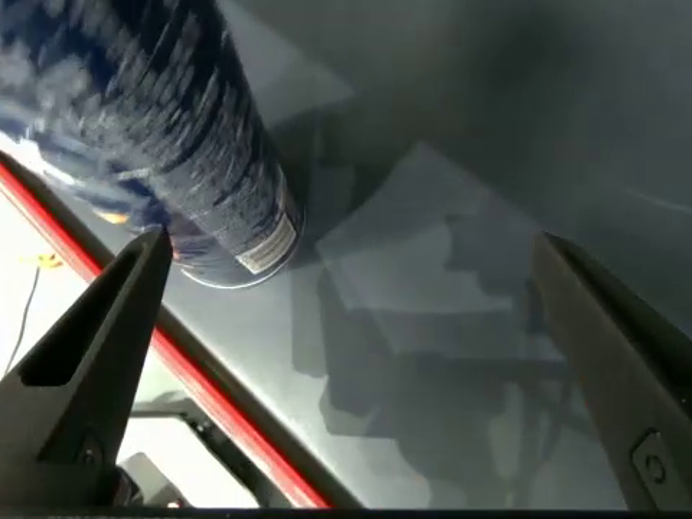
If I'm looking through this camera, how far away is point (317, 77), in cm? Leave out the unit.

24.8

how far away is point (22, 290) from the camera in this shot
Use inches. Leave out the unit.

45.7

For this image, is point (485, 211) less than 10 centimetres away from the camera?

no

